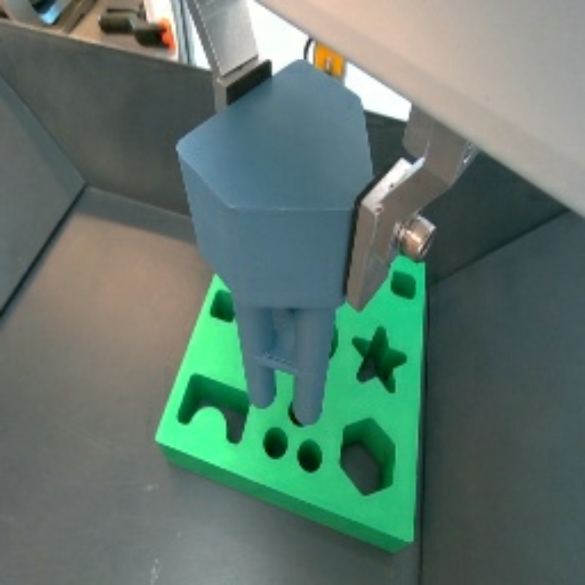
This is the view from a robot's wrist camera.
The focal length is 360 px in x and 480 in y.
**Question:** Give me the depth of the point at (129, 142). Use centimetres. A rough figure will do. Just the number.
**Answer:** 47

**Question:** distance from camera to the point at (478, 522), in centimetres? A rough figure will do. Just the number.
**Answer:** 30

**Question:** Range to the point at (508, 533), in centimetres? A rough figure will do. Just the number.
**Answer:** 28

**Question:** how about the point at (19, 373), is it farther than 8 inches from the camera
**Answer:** yes

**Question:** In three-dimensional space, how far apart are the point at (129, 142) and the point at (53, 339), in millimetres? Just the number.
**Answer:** 207

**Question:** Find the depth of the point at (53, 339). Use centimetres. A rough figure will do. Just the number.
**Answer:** 41

